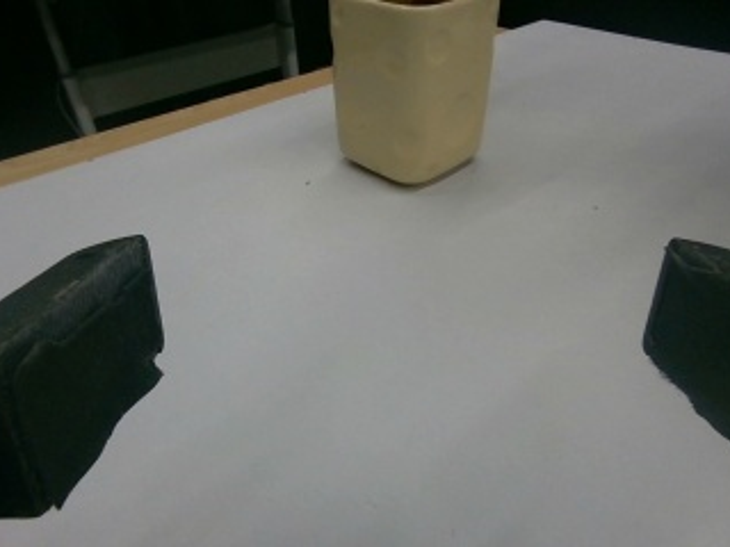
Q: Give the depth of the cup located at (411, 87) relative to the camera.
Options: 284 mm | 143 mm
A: 284 mm
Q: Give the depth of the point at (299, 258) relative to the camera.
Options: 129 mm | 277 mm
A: 277 mm
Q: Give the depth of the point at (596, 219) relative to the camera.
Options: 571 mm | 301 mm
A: 301 mm
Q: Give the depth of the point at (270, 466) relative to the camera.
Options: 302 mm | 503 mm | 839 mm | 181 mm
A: 181 mm
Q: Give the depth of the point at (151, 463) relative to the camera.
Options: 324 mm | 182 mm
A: 182 mm
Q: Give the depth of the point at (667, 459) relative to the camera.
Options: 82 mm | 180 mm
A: 180 mm
